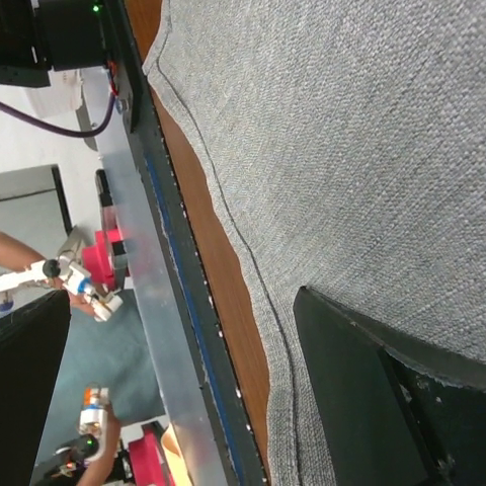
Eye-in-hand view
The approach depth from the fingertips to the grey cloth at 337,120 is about 1.5 centimeters.
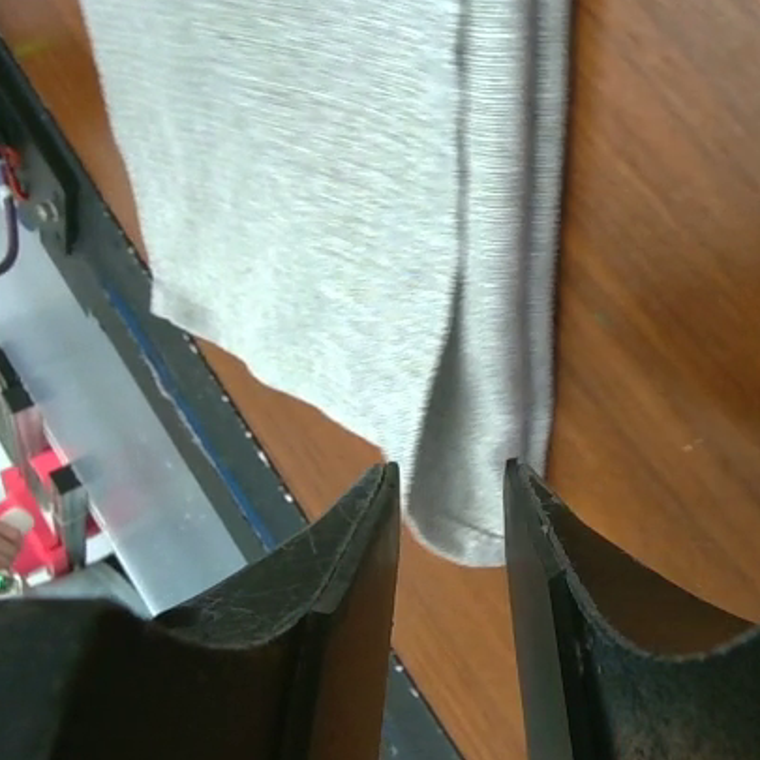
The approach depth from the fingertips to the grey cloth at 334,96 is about 10.5 centimeters.
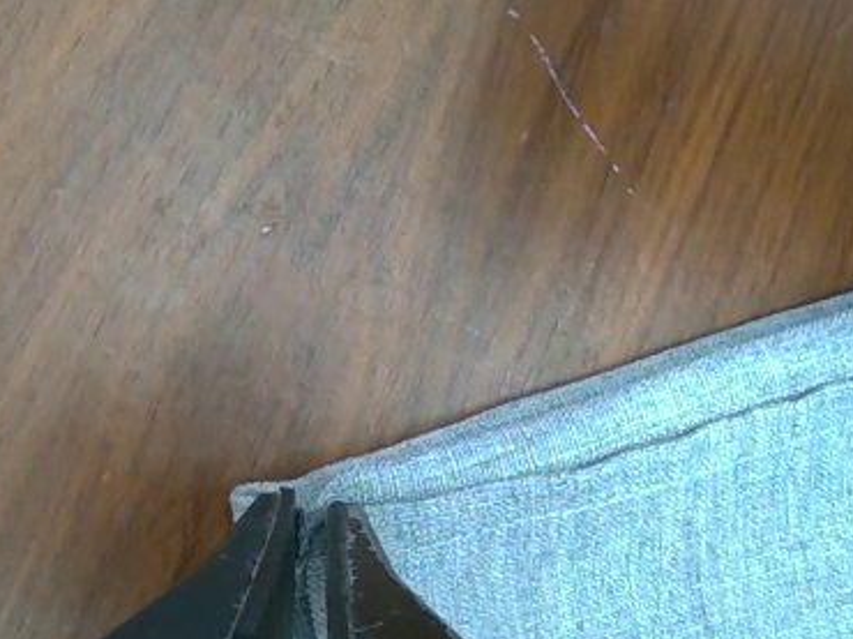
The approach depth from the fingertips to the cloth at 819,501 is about 1.8 centimeters.
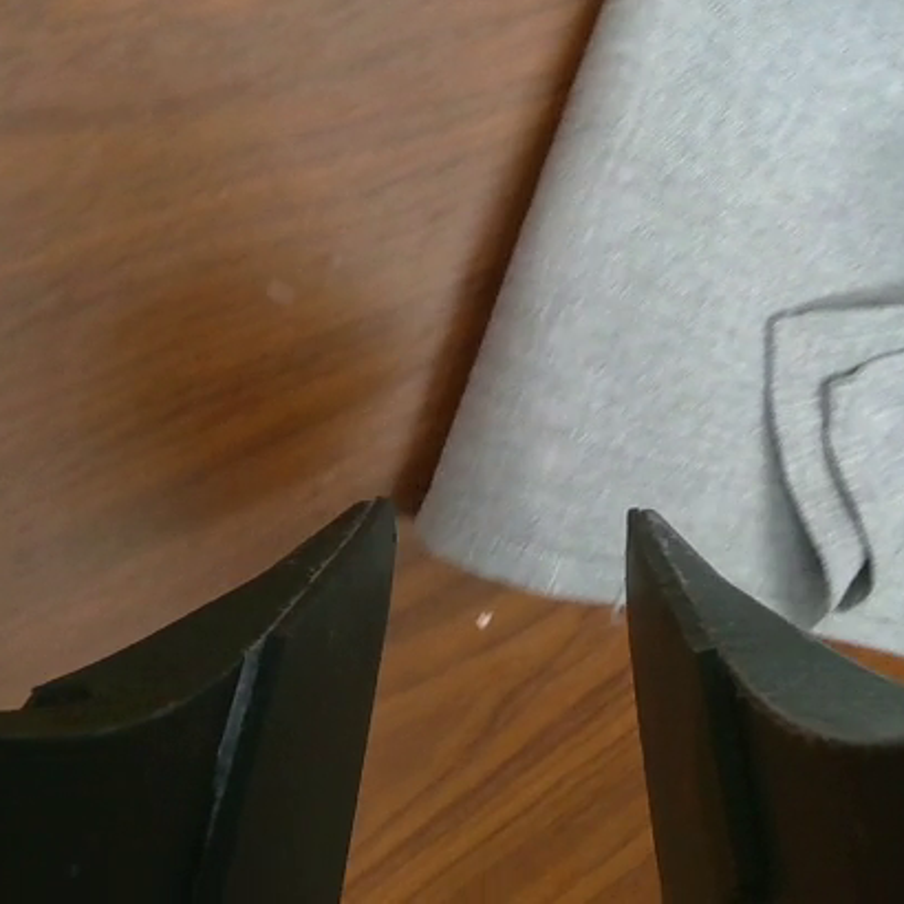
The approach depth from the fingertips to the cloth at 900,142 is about 13.6 centimeters.
